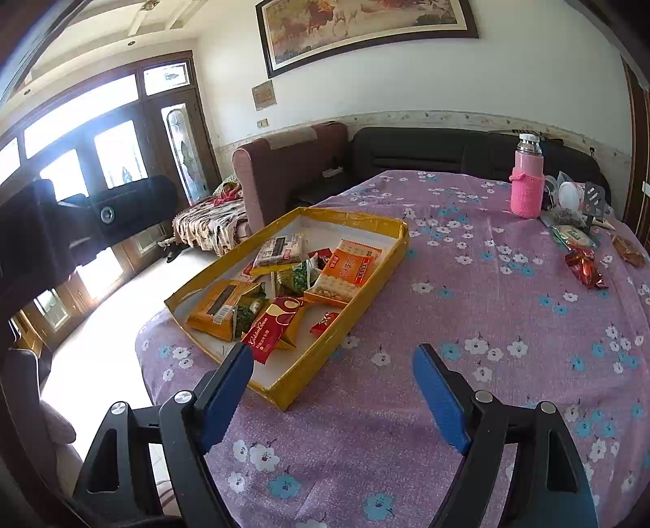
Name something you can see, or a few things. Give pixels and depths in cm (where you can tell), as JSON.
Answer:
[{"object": "orange cracker pack", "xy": [349, 267], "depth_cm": 31.9}, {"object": "red candy", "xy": [585, 267]}, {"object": "pink-sleeved bottle", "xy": [527, 187], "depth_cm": 37.1}, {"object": "shallow yellow tray", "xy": [358, 219], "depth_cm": 41.9}]

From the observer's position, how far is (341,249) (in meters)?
0.349

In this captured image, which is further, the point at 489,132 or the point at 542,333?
the point at 489,132

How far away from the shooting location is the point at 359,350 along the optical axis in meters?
0.246

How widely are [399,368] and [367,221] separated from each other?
26.2 centimetres

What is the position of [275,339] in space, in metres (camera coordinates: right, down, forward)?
(-0.053, 0.057, 0.226)

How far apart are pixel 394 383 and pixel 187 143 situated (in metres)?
3.521

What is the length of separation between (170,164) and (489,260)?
3.344 meters

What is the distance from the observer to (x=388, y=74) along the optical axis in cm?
133.3

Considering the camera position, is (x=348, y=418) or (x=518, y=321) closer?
(x=348, y=418)

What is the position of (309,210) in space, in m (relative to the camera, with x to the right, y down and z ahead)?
(-0.043, -0.132, 0.465)

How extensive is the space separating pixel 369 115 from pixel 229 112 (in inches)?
73.08

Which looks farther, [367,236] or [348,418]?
[367,236]

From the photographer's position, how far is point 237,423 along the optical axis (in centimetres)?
18.2

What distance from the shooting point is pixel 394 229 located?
0.385 m

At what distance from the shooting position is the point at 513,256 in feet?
1.050

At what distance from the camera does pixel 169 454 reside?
0.145 feet

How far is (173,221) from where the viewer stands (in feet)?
7.669
